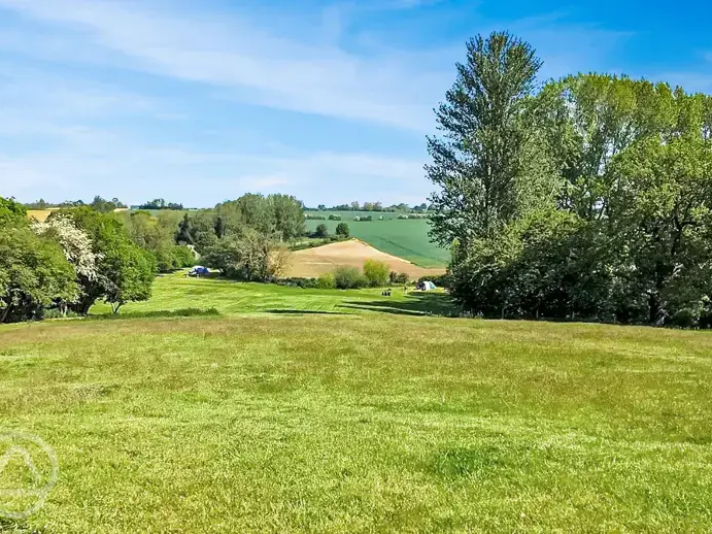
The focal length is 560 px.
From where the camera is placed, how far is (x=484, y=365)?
21.0m

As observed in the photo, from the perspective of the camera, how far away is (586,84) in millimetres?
58853

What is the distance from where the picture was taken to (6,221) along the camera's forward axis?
6790cm

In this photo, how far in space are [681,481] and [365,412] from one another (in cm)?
745

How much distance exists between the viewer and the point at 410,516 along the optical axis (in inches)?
334

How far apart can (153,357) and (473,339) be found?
14866mm

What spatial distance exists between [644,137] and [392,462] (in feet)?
182

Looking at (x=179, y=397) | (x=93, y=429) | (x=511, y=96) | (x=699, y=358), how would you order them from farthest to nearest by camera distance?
(x=511, y=96), (x=699, y=358), (x=179, y=397), (x=93, y=429)

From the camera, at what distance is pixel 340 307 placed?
2580 inches

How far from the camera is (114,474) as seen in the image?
10290 millimetres

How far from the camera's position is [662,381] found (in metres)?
17.7

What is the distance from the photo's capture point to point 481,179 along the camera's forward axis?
174 ft

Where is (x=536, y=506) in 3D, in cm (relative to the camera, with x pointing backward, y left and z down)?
(-875, -279, 370)

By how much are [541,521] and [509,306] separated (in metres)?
45.1

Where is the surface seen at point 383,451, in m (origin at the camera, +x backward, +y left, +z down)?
(-11.38, -0.56, 3.73)

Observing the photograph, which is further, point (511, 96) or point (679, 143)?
point (511, 96)

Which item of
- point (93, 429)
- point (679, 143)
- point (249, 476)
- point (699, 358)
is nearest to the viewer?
point (249, 476)

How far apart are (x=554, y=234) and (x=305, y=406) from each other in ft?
132

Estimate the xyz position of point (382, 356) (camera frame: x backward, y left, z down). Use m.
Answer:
(-23.42, -1.11, 3.72)

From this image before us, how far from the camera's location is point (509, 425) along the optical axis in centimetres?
1338

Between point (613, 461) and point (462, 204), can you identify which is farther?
point (462, 204)

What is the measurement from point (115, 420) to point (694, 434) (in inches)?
535
